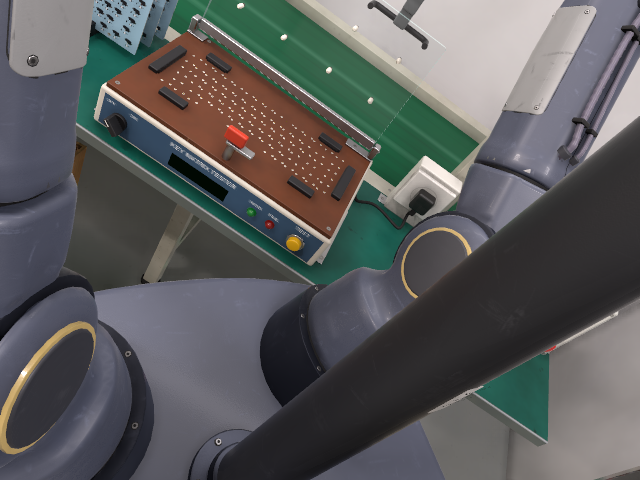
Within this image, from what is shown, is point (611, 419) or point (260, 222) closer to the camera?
point (260, 222)

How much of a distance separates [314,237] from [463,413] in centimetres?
131.3

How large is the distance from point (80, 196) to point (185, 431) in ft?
4.33

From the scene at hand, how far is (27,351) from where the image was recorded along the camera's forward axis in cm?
23.3

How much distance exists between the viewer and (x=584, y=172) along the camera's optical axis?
184mm

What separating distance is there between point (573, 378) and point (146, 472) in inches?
66.31

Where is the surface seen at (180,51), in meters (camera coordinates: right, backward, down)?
(-0.225, -0.847, -0.304)

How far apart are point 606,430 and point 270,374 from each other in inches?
54.33

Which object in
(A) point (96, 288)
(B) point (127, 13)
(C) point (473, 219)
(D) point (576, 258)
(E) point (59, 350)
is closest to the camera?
(D) point (576, 258)

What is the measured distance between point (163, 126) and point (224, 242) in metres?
1.02

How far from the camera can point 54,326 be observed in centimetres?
24.7

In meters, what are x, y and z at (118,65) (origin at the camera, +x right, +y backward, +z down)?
(-0.342, -0.894, -0.297)

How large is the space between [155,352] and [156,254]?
977mm

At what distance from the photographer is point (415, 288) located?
1.523ft

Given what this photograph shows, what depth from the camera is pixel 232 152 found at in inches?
29.73

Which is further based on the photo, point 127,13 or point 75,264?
point 75,264

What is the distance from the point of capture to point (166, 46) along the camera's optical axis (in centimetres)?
85.0

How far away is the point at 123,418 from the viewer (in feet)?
1.23

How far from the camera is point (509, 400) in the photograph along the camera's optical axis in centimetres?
88.4

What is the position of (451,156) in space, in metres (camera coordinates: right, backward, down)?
(0.322, -1.286, -0.204)

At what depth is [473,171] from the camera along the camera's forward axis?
47.7 cm

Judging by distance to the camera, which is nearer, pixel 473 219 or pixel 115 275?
pixel 473 219

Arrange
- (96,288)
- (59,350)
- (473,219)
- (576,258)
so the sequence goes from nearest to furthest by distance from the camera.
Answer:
(576,258), (59,350), (473,219), (96,288)
